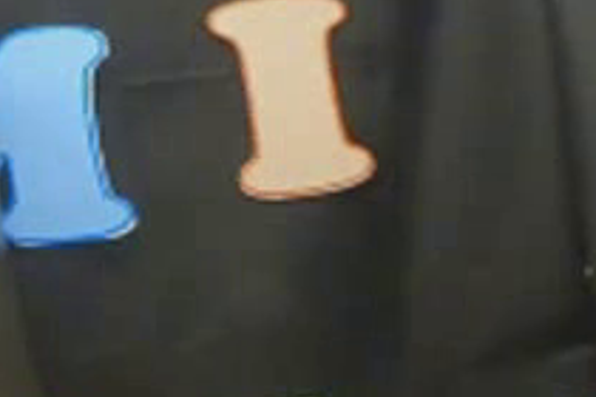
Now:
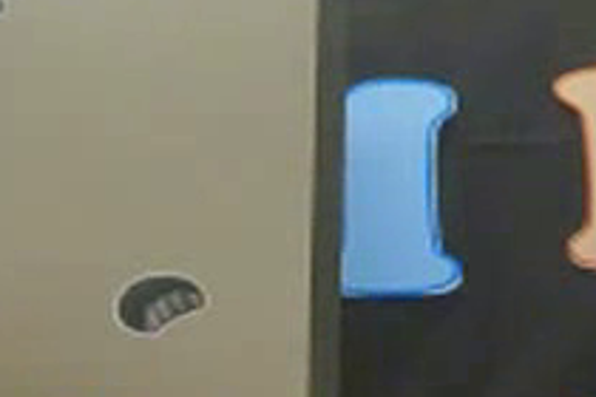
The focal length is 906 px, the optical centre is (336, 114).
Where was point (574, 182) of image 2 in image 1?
[236, 115]
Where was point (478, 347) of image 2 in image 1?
[158, 286]
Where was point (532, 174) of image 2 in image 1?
[191, 109]
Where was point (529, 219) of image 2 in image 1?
[194, 155]
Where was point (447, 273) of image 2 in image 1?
[120, 216]
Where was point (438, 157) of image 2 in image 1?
[97, 101]
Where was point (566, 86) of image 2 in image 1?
[219, 19]
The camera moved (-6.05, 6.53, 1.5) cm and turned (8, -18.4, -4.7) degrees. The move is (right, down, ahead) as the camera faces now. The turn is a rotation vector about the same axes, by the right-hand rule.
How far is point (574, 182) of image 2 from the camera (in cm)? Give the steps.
Match in image 1: (236, 115)
Lens distortion: too large to triangulate
Depth ≈ 100.9 cm
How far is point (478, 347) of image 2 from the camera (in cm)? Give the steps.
Match in image 1: (158, 286)
Lens distortion: too large to triangulate
Depth ≈ 97.9 cm
